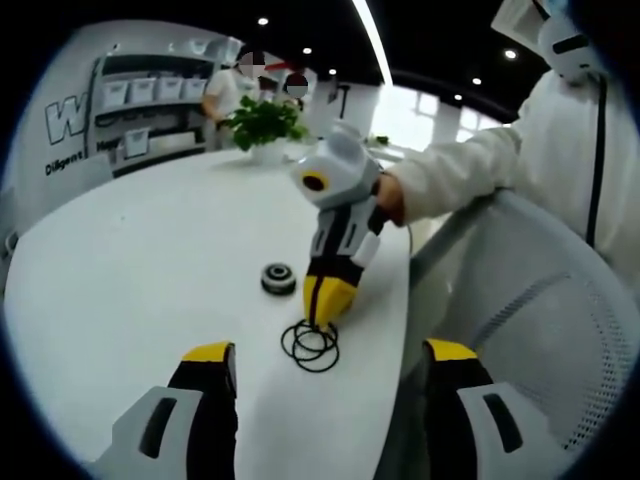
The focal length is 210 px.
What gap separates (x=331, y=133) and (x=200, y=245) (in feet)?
0.847

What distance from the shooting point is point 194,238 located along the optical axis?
30.9cm

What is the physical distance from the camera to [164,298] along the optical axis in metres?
0.194

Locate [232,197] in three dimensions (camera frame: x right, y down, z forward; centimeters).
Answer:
(-23.2, -11.9, 48.3)

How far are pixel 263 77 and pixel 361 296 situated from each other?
11.752 feet

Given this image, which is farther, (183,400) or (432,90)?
(432,90)

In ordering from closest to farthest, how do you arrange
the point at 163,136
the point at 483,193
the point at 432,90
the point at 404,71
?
the point at 483,193 < the point at 163,136 < the point at 404,71 < the point at 432,90

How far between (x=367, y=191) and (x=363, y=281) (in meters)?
0.136

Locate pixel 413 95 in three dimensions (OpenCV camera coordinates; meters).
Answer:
(2.084, -3.556, 3.797)

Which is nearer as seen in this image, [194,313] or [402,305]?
[194,313]

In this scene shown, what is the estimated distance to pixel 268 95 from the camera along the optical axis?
113.33 inches

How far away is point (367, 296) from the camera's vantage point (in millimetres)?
264

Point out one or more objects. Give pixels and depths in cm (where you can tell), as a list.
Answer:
- grey mesh chair [520, 331]
- metal wheel [278, 279]: 24.1 cm
- potted plant [265, 124]: 70.9 cm

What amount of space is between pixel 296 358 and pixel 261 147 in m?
0.834

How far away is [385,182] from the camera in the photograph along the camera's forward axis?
23.3 cm

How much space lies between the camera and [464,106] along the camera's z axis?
344.1 centimetres

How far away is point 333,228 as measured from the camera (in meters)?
0.232

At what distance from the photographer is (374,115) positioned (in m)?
4.295
